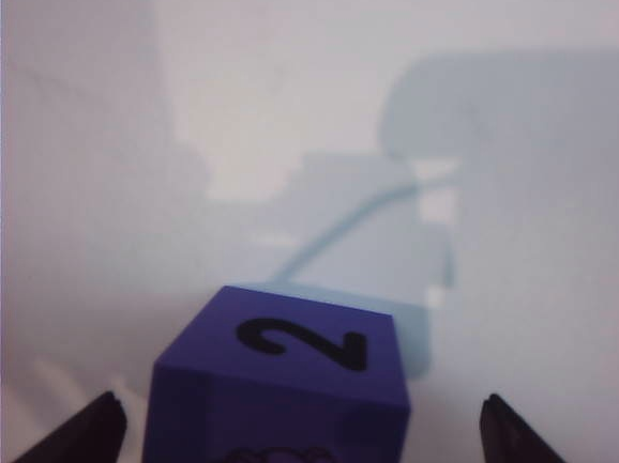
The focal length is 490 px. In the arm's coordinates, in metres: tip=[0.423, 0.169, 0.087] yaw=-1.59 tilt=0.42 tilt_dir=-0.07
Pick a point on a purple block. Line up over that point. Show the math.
Purple block: pixel (280, 396)
Spot straight below the gripper: (303, 412)
Gap right in the picture ~ -0.005 m
Gap up in the picture ~ 0.003 m
Picture right, in the arm's axes = (cos(yaw), sin(yaw)) = (cos(-1.59), sin(-1.59)) = (-0.019, -1.000)
Picture up, in the arm's axes = (-sin(yaw), cos(yaw)) = (1.000, -0.019)
Move = gap right * picture right + gap up * picture up = -0.005 * (-0.019, -1.000) + 0.003 * (1.000, -0.019) = (0.003, 0.005) m
New position = tip + move = (0.423, 0.169) + (0.003, 0.005) = (0.426, 0.174) m
Length of the move = sqrt(0.003**2 + 0.005**2) = 0.006 m
Lined up already (within 0.02 m)? 0.006 < 0.02, so yes
